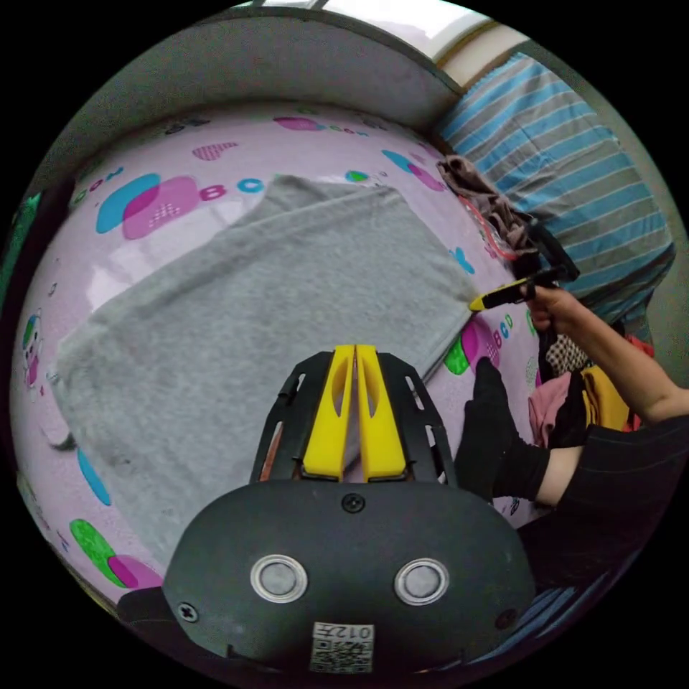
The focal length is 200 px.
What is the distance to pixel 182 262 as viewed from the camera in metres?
0.173

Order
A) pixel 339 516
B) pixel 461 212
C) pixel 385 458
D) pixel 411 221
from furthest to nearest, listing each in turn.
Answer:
pixel 461 212
pixel 411 221
pixel 385 458
pixel 339 516

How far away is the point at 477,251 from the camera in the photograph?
0.465 meters

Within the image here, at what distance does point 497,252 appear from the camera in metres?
0.536

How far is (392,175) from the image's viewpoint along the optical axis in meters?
0.402

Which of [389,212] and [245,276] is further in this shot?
[389,212]

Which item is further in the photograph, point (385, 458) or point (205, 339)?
point (205, 339)

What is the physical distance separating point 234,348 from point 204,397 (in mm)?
58

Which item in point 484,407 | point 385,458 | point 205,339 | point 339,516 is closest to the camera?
point 339,516

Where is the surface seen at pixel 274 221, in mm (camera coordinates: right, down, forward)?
(-96, -171, 225)

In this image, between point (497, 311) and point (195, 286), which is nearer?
point (195, 286)

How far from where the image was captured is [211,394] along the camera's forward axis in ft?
0.553

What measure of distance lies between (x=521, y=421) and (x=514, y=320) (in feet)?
0.937

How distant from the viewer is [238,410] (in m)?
0.175

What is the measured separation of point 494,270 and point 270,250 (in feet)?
2.004

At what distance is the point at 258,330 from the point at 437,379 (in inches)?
9.84

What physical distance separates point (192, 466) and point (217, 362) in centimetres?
10.9

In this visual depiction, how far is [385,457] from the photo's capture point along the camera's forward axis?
0.066 metres

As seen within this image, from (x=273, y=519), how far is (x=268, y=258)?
25.0cm

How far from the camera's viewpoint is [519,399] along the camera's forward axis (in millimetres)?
397

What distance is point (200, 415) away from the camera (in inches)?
6.28

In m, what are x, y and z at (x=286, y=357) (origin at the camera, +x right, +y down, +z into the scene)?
(-0.062, 0.007, 0.202)

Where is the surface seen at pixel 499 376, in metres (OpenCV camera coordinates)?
(0.293, 0.049, 0.322)
